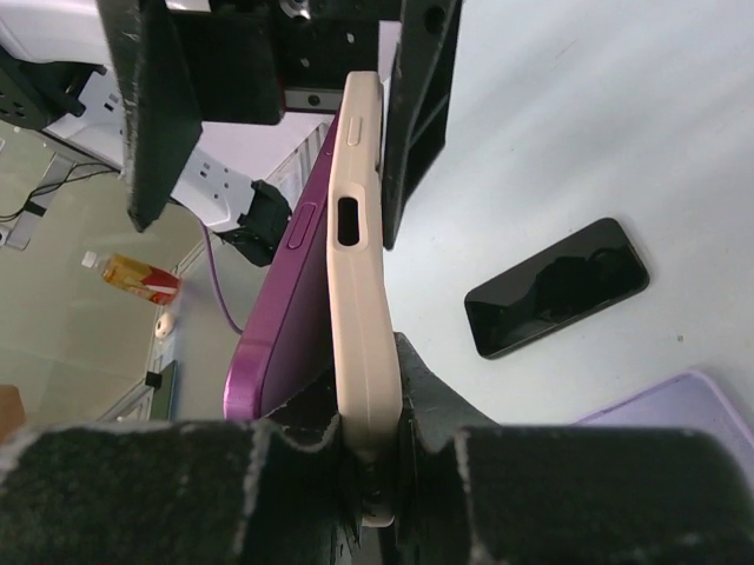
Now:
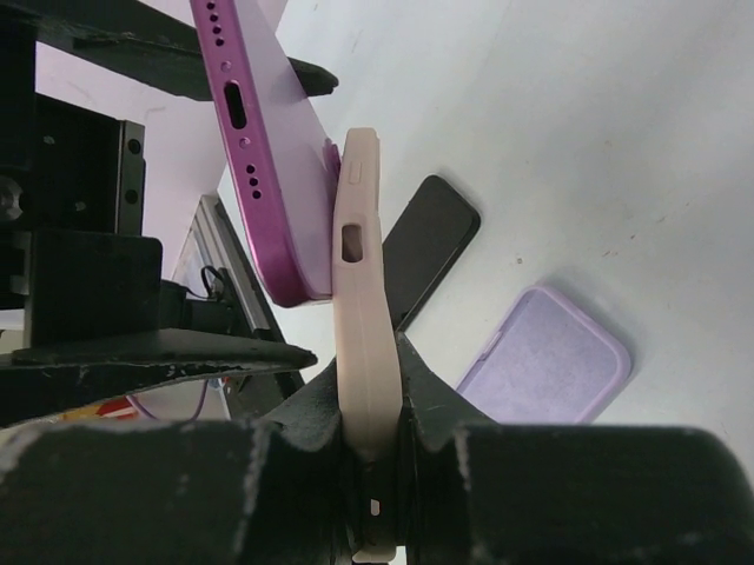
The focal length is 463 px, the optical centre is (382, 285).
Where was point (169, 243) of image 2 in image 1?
[269, 155]
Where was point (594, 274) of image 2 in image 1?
out of view
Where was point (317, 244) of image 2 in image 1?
moved
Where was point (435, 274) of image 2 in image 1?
[578, 312]
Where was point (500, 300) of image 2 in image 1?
[643, 366]
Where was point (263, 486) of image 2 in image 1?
on the gripper
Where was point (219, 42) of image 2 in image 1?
moved
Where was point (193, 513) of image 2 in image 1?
on the gripper
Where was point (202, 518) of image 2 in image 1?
on the gripper
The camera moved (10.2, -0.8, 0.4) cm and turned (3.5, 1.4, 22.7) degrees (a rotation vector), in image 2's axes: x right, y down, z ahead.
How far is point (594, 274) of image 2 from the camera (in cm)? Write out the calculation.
Match in image 1: out of view, so can't triangulate
Depth ≈ 26.2 cm
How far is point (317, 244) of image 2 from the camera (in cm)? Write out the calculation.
Match in image 1: it moved, so can't triangulate
Depth ≈ 9.8 cm
